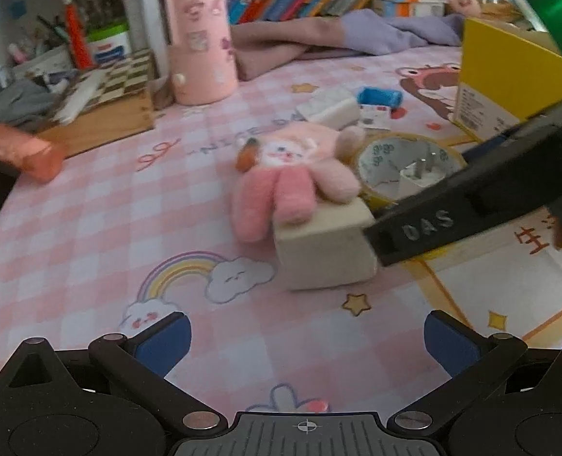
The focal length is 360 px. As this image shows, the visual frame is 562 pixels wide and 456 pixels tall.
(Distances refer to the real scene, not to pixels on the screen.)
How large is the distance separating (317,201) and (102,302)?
0.152 meters

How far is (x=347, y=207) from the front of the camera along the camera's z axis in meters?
0.198

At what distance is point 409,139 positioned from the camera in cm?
24.0

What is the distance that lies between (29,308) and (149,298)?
104 millimetres

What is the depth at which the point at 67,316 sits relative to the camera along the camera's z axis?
0.678 ft

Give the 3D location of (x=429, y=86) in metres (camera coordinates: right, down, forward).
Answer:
(0.190, -0.185, 0.417)

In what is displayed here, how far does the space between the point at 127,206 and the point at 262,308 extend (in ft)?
0.525

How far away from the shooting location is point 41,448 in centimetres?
4.6

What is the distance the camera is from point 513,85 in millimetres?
238

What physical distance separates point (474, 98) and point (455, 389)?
31.5 centimetres

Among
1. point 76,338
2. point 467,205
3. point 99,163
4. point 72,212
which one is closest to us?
point 467,205

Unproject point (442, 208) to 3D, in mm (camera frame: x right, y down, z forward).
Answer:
(63, -8, 132)

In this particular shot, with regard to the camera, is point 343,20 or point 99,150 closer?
point 99,150

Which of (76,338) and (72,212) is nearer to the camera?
(76,338)

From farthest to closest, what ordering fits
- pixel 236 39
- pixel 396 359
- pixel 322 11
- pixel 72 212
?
pixel 322 11 → pixel 236 39 → pixel 72 212 → pixel 396 359

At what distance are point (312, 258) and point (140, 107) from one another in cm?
29.2

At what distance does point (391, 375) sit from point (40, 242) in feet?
0.951

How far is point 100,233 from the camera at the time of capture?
0.265 metres

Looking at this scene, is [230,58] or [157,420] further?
[230,58]

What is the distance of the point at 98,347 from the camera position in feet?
0.285

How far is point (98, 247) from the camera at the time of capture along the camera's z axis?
9.95 inches

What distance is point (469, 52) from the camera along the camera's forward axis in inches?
10.98

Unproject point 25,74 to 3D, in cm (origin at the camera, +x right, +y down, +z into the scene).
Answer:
(-54.0, -31.6, 56.6)
